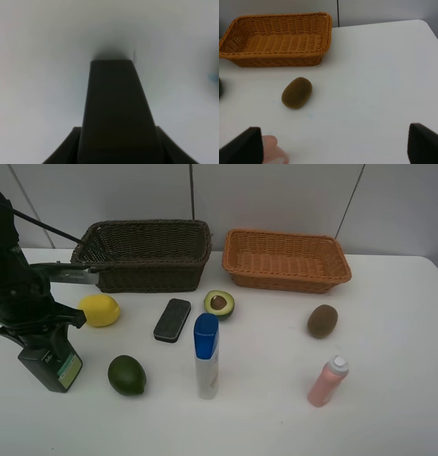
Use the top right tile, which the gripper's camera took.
(1) how far is the hand from the kiwi at <297, 93> at the finger tips
Solution: 34.3 cm.
(2) From the camera, how far is the pink bottle at <274, 151>?
Solution: 34.7 cm.
(3) What would it take, sideways and vertically, for the arm to point at the pink bottle at <274, 151>?
Solution: 8.8 cm left, 16.6 cm down.
